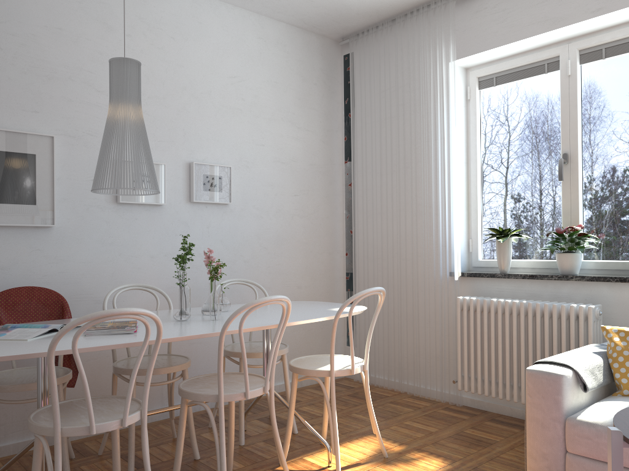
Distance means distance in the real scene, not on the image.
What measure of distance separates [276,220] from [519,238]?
1.79 metres

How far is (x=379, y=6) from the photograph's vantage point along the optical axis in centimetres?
404

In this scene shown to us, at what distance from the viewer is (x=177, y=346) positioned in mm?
3664

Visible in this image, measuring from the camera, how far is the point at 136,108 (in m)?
2.40

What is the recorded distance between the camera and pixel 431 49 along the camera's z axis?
154 inches

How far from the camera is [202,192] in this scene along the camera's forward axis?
3.76m

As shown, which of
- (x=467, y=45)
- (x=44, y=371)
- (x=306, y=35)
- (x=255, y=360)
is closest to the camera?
(x=44, y=371)

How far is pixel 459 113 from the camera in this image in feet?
13.1

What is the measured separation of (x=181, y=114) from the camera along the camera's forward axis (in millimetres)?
3707

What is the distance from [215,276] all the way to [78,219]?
1.01 m

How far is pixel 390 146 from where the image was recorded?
13.9 feet

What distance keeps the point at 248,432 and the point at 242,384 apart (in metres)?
1.02

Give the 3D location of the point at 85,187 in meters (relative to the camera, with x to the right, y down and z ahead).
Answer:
(-1.38, -0.35, 3.28)

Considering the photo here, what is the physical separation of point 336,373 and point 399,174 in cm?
197

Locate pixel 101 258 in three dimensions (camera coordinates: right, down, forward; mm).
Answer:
(-1303, 83, 3334)

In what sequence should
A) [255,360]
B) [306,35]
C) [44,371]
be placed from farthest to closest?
1. [306,35]
2. [255,360]
3. [44,371]

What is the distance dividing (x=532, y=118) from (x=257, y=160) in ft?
6.49

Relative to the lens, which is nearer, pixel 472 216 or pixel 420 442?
pixel 420 442

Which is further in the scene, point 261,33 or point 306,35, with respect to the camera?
point 306,35

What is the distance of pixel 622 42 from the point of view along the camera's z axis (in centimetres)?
328

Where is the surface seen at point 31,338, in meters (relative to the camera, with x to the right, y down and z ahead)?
(-1.09, 0.36, 2.10)

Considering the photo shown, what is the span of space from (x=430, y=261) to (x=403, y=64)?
1.51 meters
